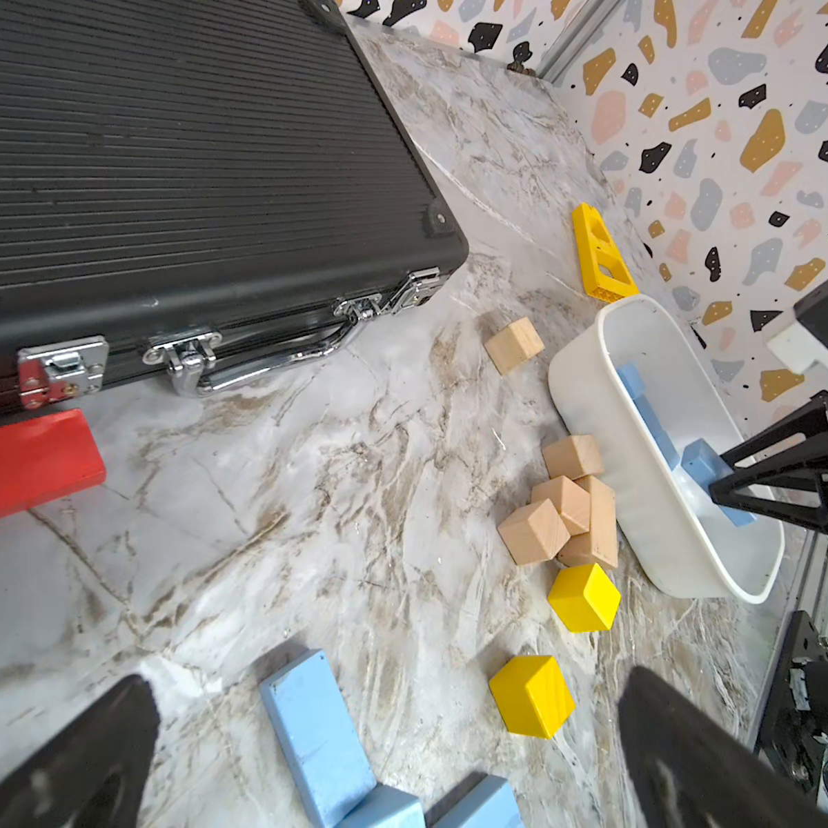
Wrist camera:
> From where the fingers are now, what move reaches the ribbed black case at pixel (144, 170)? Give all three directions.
left: 10.2 cm, up: 9.1 cm, forward: 15.8 cm
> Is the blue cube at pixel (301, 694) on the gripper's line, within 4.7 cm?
nope
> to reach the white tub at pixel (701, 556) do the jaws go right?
yep
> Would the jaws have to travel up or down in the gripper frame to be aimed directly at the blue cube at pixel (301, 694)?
down
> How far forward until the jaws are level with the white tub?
20.4 cm
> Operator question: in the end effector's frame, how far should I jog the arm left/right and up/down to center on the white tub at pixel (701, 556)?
right: 23.1 cm, down: 14.5 cm
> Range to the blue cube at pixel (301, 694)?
20.4 cm
